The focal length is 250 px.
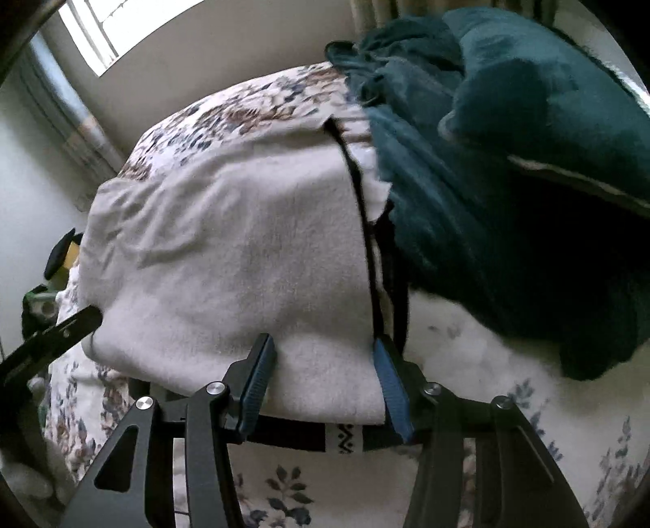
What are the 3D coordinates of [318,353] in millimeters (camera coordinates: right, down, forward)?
(-1, 37, 112)

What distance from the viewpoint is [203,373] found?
4.19 inches

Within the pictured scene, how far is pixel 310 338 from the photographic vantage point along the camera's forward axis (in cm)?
11.5

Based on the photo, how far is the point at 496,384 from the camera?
0.719 feet

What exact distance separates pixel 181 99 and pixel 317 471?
1.413m

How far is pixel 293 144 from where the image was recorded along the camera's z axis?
163 mm

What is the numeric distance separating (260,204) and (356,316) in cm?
8.2

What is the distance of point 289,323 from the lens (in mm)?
117

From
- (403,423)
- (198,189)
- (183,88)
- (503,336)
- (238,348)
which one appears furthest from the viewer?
(183,88)

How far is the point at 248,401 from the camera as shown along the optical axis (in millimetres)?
72

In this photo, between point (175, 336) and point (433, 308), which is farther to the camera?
point (433, 308)

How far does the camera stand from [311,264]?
0.123m

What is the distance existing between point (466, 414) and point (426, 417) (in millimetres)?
16

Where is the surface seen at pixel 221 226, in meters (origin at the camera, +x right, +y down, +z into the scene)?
(-0.062, -0.030, 0.146)

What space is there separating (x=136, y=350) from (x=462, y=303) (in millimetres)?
323

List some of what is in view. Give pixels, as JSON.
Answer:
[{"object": "window", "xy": [121, 29]}]

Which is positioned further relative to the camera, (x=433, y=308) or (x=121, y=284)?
(x=433, y=308)

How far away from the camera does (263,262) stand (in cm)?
12.9
